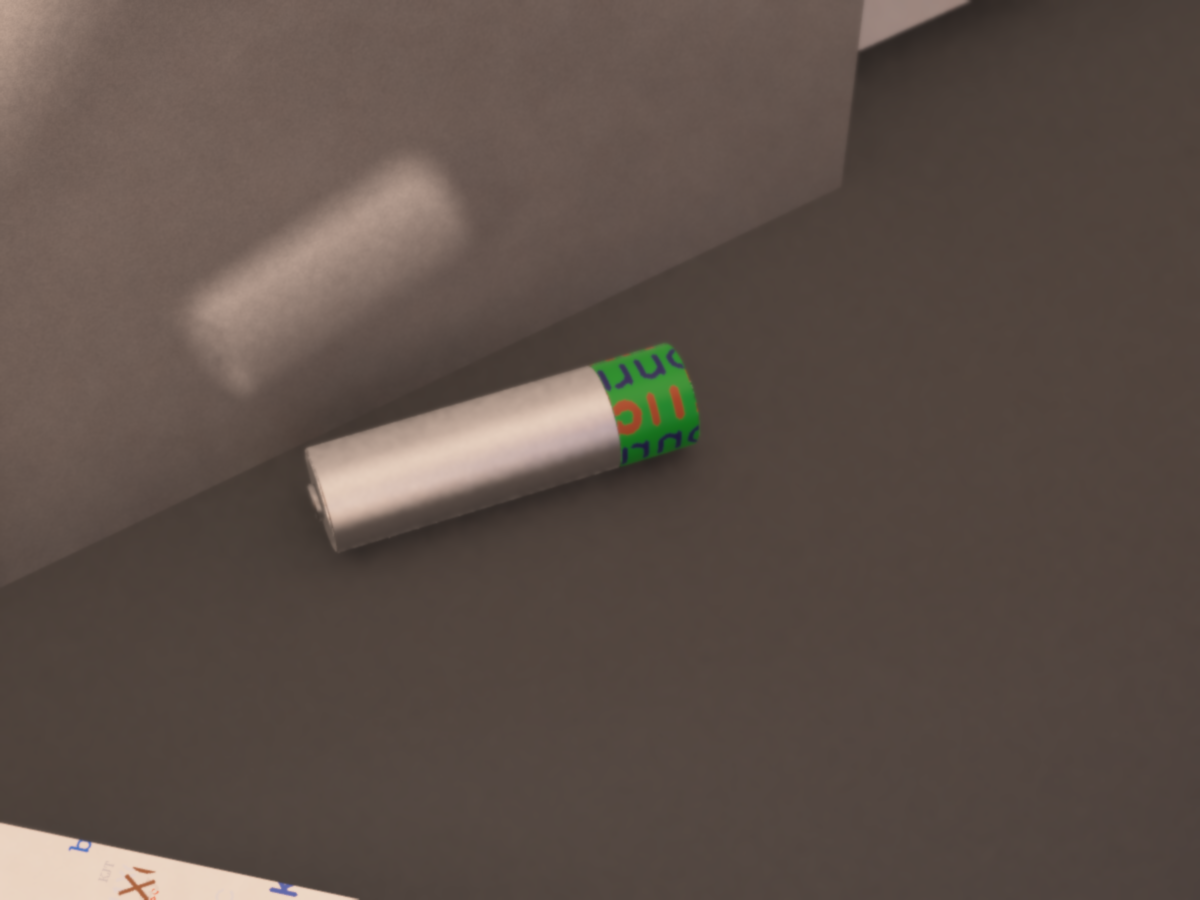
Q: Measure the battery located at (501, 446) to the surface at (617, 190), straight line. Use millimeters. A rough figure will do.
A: 54
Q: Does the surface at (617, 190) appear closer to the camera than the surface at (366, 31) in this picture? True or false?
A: false
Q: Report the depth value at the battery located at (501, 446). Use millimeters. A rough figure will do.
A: 319
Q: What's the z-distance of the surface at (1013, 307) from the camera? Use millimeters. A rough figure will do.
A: 359
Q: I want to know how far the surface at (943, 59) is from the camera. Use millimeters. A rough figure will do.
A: 401
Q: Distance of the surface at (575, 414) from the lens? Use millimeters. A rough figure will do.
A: 322
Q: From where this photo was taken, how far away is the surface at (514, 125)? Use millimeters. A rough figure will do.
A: 314
